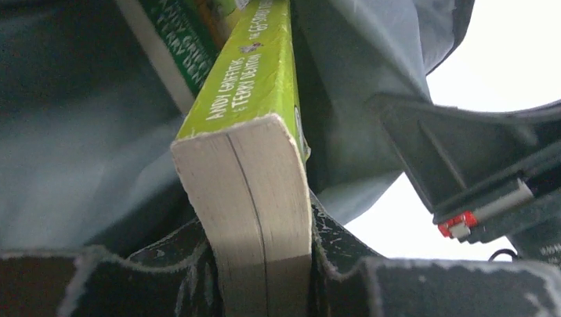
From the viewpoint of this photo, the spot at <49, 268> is 34 millimeters away.
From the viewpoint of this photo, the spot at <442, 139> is 197 millimeters away.
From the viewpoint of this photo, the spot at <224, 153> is 65 millimeters away.
